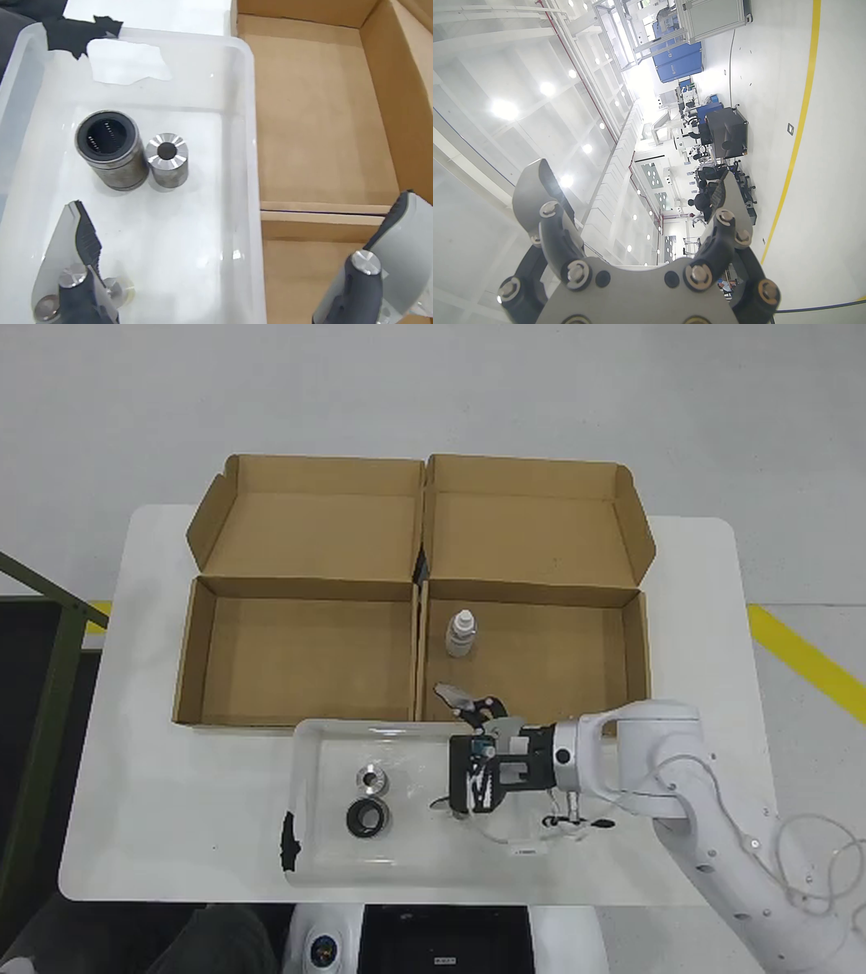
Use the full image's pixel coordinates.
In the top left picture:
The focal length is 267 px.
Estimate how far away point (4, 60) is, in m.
0.43
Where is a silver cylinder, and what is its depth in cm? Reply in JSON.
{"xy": [167, 162], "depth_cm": 24.1}
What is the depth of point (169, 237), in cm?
26.8
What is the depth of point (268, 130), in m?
0.32
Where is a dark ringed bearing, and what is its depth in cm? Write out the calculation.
Location: (110, 157)
Opposite edges: (92, 169), (139, 131)
Apparent span = √((139 − 92)² + (169 − 131)²) = 60 px
True span ≈ 4.9 cm
Distance from the camera = focal length × true span / apparent span = 267 × 4.9 / 60 = 21.8 cm
